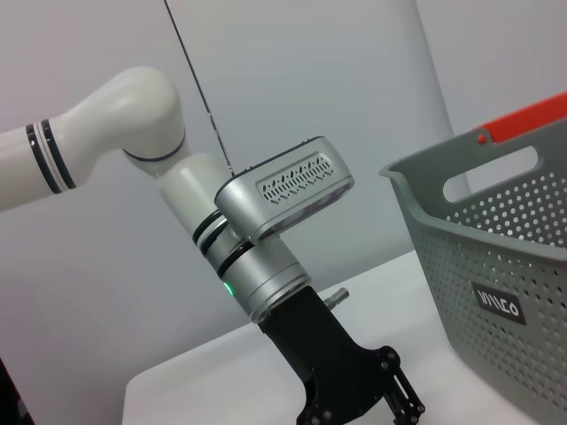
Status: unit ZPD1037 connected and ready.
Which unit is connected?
ZPD1037
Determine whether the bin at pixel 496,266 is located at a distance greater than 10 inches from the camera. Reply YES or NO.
YES
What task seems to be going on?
Unclear, perhaps moving items to or from a basket
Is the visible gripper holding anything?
No object can be seen in the gripper, though its tip is cut off by the photo's edge.
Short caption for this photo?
Robot arm beside a plastic basket
